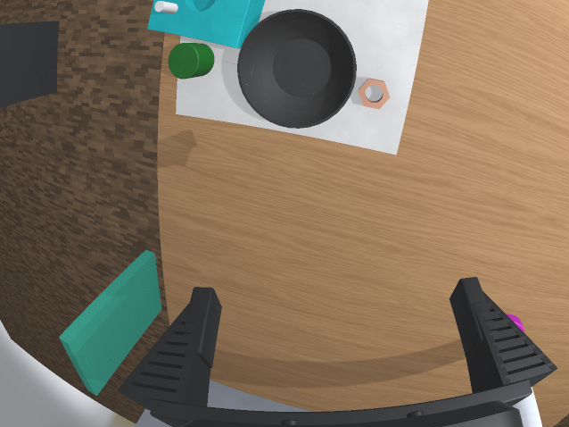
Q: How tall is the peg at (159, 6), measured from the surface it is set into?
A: 2.9 centimeters
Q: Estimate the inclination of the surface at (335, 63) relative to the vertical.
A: 52°
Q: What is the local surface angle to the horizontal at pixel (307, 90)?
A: 2°
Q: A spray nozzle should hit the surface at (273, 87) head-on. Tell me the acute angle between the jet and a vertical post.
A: 38°
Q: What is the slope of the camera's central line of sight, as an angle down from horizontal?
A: 59°
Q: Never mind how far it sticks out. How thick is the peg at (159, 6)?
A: 1.3 centimeters
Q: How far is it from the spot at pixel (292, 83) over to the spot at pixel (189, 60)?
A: 12.6 centimeters
